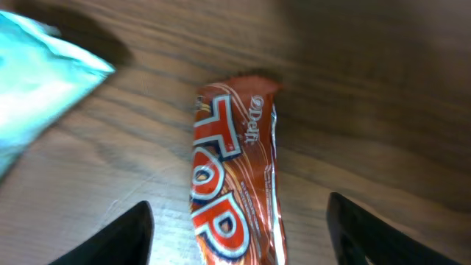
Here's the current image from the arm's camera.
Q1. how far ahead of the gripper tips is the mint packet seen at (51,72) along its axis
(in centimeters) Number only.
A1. 4.3

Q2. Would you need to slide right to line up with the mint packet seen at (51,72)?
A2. no

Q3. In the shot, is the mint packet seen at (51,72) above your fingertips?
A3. yes

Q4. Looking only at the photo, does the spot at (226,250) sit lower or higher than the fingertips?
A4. lower

